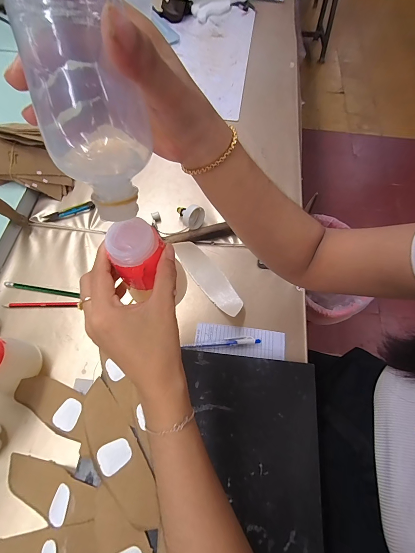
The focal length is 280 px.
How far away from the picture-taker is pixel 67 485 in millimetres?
345

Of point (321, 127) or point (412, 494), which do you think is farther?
point (321, 127)

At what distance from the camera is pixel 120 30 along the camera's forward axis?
0.124m

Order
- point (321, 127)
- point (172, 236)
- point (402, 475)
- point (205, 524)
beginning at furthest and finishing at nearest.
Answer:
point (321, 127) → point (172, 236) → point (402, 475) → point (205, 524)

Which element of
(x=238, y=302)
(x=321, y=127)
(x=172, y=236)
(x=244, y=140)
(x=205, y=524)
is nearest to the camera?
(x=205, y=524)

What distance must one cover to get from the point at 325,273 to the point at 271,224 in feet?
0.306

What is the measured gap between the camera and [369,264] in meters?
0.280

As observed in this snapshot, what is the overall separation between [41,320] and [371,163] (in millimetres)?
1853

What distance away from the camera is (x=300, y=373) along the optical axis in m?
0.399

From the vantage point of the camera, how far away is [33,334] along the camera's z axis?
439 millimetres

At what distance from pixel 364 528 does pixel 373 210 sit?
155.4 centimetres

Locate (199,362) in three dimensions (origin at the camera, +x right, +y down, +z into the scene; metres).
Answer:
(-0.011, 0.126, 0.404)

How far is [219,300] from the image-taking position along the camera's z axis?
18.28 inches

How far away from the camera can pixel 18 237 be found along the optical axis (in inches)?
19.95

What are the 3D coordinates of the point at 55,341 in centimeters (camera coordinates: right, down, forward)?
(-23.9, 10.2, 43.6)

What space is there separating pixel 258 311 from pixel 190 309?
115 millimetres

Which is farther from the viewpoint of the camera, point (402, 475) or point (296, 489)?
point (296, 489)

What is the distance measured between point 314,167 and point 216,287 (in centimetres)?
140.5

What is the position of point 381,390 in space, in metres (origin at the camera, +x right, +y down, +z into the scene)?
(0.187, 0.123, 0.298)

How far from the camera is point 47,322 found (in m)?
0.448

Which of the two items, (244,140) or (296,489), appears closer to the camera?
(296,489)

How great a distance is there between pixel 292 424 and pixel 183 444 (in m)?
0.208

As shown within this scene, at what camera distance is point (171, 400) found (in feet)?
0.739
